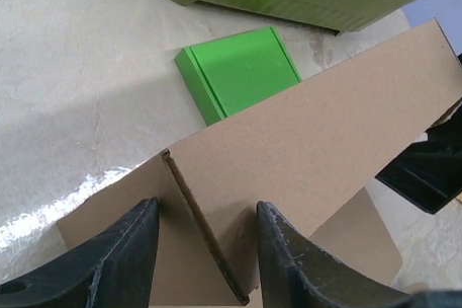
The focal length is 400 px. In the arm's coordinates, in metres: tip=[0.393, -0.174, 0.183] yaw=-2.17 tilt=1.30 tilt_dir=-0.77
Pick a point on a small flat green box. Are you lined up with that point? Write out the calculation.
Small flat green box: pixel (237, 74)
Spot straight below the gripper: (206, 208)
Error right in the picture ≈ 0.110 m
Error up in the picture ≈ 0.177 m
Picture right, in the arm's axes = (cos(yaw), sin(yaw)) = (cos(-2.17), sin(-2.17)) = (-0.564, -0.826)
Picture up, in the arm's axes = (-sin(yaw), cos(yaw)) = (0.826, -0.564)
Move = error right × picture right + error up × picture up = 0.110 × (-0.564, -0.826) + 0.177 × (0.826, -0.564) = (0.084, -0.191) m
Goal = tip + move = (0.393, -0.174) + (0.084, -0.191) = (0.477, -0.365) m
Distance to move = √(0.084² + (-0.191)²) = 0.209 m
Lined up (within 0.02 m)? 0.209 ≥ 0.02, so no
